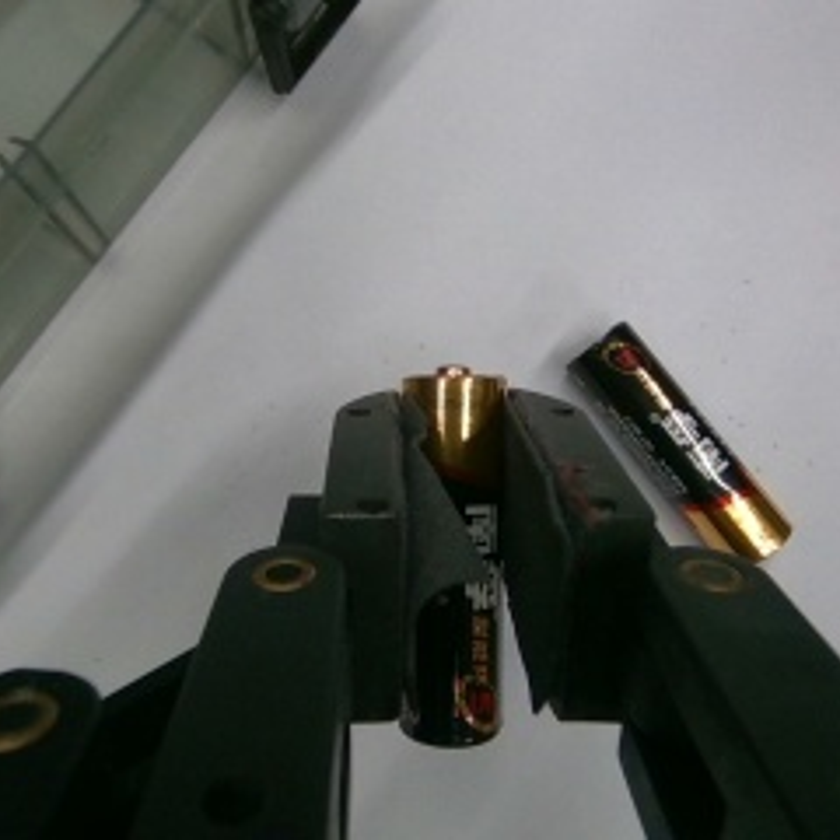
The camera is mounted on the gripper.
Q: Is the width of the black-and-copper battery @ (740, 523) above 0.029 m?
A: nope
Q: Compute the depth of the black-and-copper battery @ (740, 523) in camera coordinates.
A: 0.134 m
